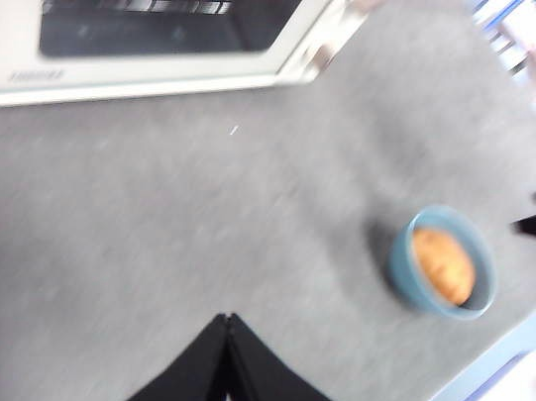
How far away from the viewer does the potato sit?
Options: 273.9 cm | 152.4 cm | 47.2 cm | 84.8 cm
47.2 cm

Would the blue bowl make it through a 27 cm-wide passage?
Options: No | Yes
Yes

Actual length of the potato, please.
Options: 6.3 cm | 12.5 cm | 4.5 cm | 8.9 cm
8.9 cm

